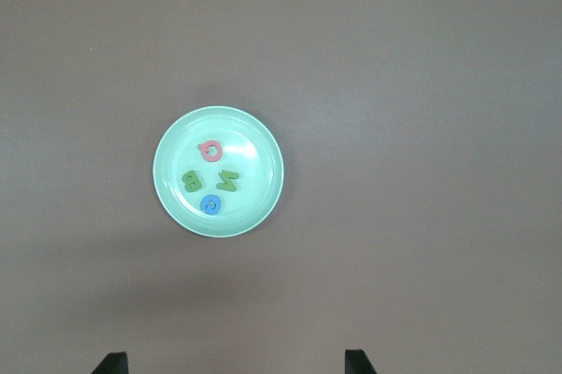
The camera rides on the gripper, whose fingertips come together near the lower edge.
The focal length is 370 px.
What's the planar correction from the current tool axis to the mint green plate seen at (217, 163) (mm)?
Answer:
It's 53mm to the left and 106mm up.
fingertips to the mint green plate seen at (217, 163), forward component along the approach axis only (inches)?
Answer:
Looks like 16.8in.
